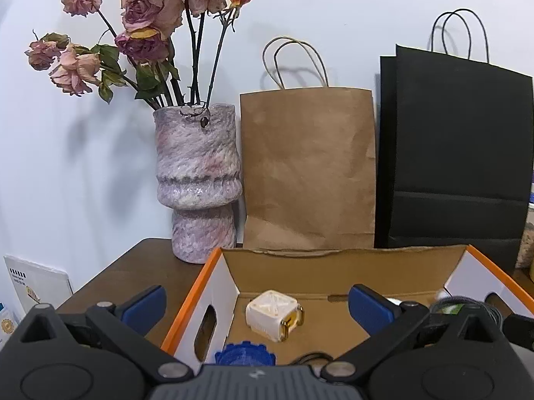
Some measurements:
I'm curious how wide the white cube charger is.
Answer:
2 inches
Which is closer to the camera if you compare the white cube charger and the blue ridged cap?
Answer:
the blue ridged cap
